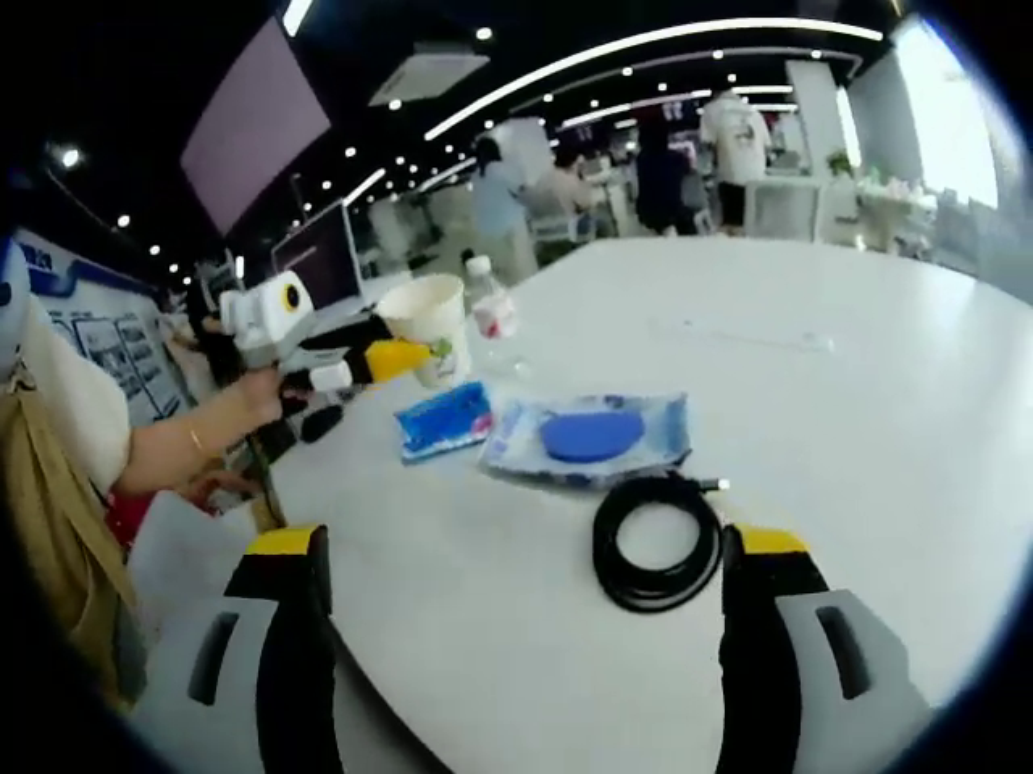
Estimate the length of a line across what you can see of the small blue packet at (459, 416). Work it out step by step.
Real size ~ 12.6 cm
Opposite edges: (400, 434), (492, 407)
Size in pixels = sqrt((492 - 400)**2 + (434 - 407)**2) = 96 px
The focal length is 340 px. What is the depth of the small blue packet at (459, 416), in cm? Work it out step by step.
Depth = focal length * real size / size in pixels = 340 * 12.6 / 96 = 44.6 cm
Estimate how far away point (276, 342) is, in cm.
22.4
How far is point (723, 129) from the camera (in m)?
1.588
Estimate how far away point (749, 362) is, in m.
0.365
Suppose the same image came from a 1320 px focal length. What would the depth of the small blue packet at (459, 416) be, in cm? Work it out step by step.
Depth = focal length * real size / size in pixels = 1320 * 12.6 / 96 = 173.2 cm
